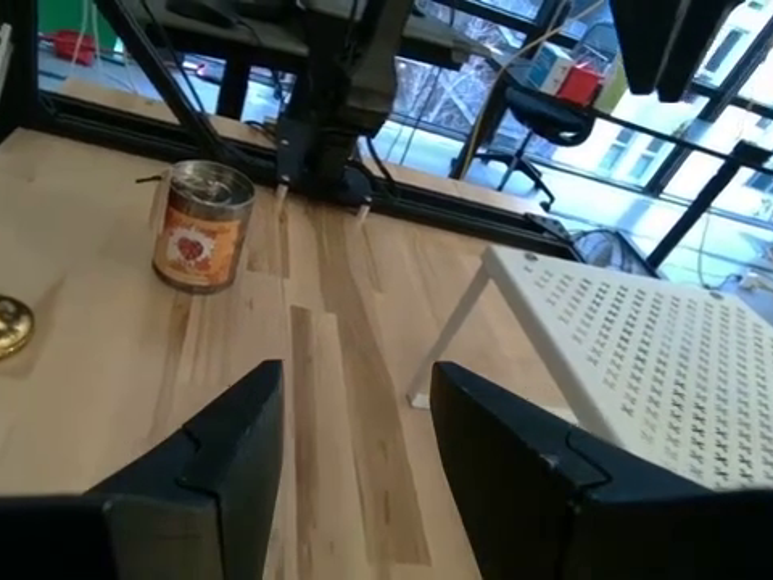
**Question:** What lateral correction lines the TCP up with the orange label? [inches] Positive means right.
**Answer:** -4.4

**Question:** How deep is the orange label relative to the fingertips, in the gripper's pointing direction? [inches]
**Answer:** 12.5

